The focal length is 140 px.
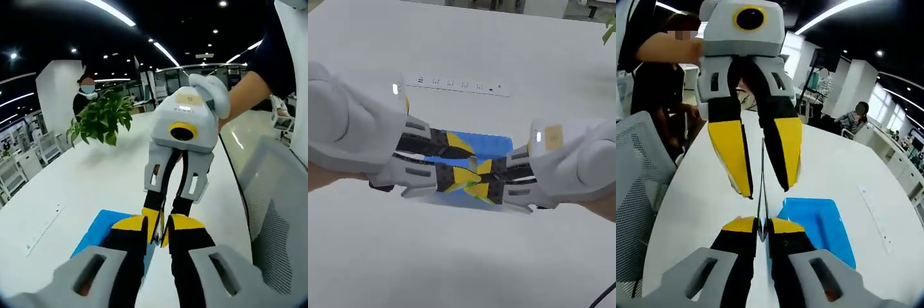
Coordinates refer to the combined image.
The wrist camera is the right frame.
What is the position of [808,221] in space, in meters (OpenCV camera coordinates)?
(0.085, 0.144, 0.257)

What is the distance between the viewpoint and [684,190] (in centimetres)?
23.0

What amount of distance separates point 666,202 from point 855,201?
1.641ft

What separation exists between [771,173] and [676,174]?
9.26 inches

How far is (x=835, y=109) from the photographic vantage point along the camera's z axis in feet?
13.27

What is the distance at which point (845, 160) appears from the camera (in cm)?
56.0

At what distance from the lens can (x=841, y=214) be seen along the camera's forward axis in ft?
0.98

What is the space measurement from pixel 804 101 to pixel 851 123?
2.852 feet

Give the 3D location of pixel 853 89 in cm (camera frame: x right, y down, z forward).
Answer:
(257.4, -197.2, 323.3)

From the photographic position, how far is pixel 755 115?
651mm

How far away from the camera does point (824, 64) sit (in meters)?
1.43

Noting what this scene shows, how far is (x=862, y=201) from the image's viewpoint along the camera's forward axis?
357 millimetres

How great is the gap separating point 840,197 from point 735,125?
384mm

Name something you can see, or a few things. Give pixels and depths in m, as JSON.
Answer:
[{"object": "container", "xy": [815, 224], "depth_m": 0.255}]

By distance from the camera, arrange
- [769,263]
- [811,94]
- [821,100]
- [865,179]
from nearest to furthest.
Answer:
[769,263] < [865,179] < [811,94] < [821,100]

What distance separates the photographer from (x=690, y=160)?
30.0 cm

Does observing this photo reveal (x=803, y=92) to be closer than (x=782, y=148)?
No

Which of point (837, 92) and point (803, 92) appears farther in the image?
point (837, 92)
